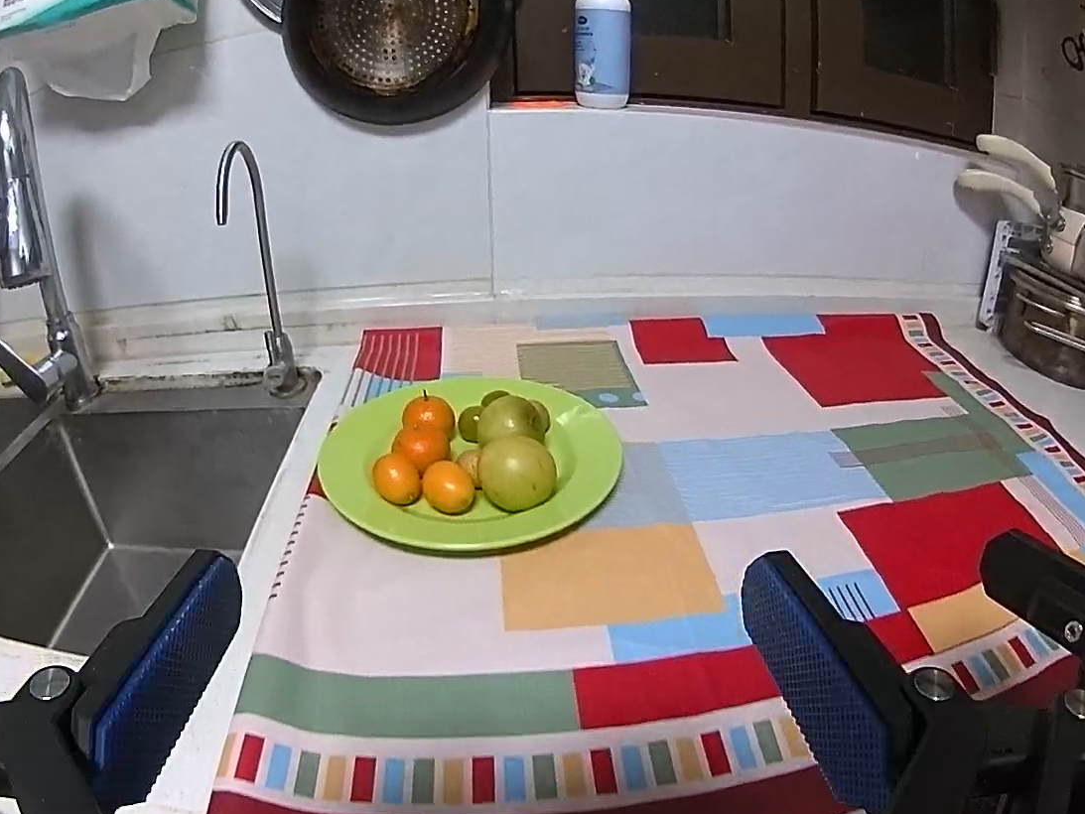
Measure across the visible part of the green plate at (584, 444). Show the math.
True size ≈ 21.6 cm
Opposite edges: (318, 464), (620, 464)
Size in the image = 620 - 318 = 302 px
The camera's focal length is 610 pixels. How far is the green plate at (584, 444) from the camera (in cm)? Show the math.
Distance from the camera = focal length · true size / size in the image = 610 · 21.6 / 302 = 43.6 cm
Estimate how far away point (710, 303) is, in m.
0.671
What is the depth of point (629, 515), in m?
0.393
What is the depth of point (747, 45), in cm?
61.2
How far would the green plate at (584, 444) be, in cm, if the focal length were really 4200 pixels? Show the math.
Distance from the camera = focal length · true size / size in the image = 4200 · 21.6 / 302 = 300.4 cm
